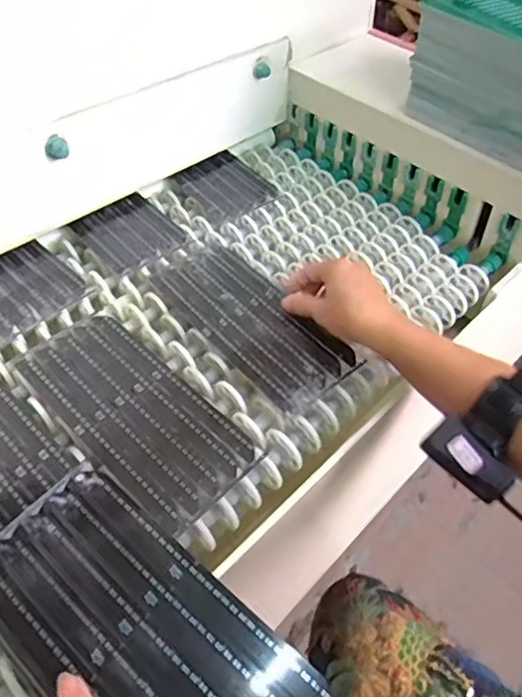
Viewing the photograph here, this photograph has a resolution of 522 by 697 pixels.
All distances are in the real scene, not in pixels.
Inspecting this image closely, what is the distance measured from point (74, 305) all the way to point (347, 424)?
30.9cm

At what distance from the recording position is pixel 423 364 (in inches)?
19.37

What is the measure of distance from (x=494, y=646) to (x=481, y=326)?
0.781 m

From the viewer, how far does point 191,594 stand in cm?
38.1

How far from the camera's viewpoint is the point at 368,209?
732mm

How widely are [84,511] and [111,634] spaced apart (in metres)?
0.081

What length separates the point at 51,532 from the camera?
1.338 feet

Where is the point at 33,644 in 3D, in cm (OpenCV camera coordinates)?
(-13.1, 17.0, 36.9)

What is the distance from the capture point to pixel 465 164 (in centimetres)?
64.0

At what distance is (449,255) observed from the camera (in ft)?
2.197

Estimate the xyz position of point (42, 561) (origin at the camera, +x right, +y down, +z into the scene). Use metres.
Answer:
(-0.137, 0.133, 0.397)

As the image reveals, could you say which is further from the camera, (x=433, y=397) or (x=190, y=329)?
(x=190, y=329)

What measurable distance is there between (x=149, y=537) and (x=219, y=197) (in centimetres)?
45.3

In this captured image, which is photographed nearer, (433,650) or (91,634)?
(91,634)

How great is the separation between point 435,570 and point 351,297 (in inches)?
40.72

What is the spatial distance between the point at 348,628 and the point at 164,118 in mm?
675

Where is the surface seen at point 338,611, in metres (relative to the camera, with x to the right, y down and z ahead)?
(0.103, 0.339, 0.784)

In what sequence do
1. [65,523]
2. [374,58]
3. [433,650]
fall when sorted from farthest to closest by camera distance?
1. [374,58]
2. [433,650]
3. [65,523]

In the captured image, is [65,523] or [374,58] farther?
[374,58]

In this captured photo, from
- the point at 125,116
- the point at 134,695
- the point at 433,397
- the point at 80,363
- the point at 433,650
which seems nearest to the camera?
the point at 134,695

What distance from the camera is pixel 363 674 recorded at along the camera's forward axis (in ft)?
2.168

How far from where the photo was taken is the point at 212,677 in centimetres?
35.5

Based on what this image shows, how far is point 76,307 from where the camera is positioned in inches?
24.51
